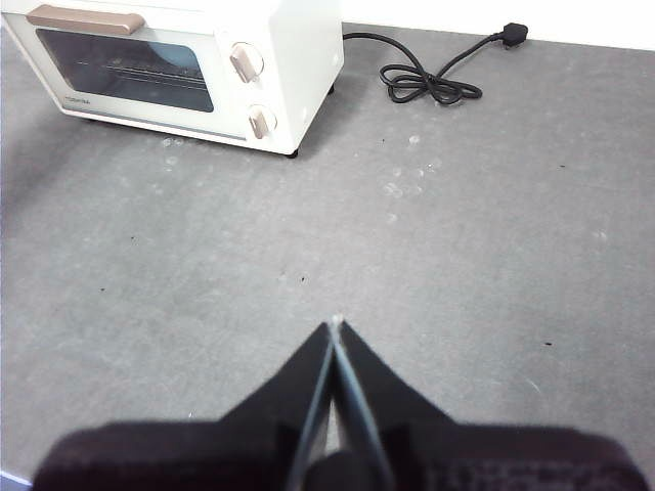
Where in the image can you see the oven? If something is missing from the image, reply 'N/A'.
<185, 67>
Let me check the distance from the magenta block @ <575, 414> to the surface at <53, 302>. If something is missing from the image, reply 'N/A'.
N/A
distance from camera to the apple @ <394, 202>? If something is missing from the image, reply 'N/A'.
N/A
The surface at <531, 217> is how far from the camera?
About 52.2 cm
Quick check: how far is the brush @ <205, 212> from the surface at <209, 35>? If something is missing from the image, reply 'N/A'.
N/A
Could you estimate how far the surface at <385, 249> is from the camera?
About 51.1 cm
